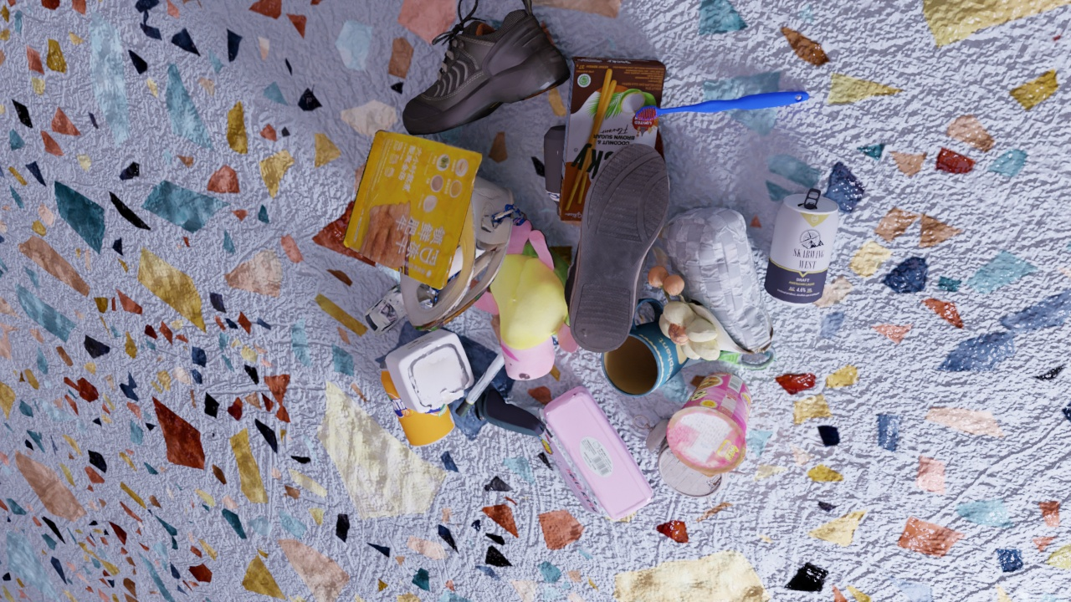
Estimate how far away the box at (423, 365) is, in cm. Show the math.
Endpoints: (395, 389), (466, 355)
Real span ≈ 11.6 cm
Span in the image = √((466 − 395)² + (389 − 355)²) = 79 px
Focal length ≈ 770 px
Depth = focal length × real span / span in the image = 770 × 11.6 / 79 = 113.1 cm
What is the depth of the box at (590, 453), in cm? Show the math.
Endpoints: (555, 398), (628, 517)
Real span ≈ 20.3 cm
Span in the image = √((628 − 555)² + (517 − 398)²) = 140 px
Depth = focal length × real span / span in the image = 770 × 20.3 / 140 = 111.7 cm
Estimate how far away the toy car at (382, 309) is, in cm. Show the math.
Endpoints: (368, 325), (401, 293)
Real span ≈ 7.2 cm
Span in the image = √((401 − 368)² + (325 − 293)²) = 46 px
Depth = focal length × real span / span in the image = 770 × 7.2 / 46 = 120.5 cm
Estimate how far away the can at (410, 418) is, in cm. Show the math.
Endpoints: (384, 368), (420, 446)
Real span ≈ 13.4 cm
Span in the image = √((420 − 384)² + (446 − 368)²) = 86 px
Depth = focal length × real span / span in the image = 770 × 13.4 / 86 = 120.0 cm
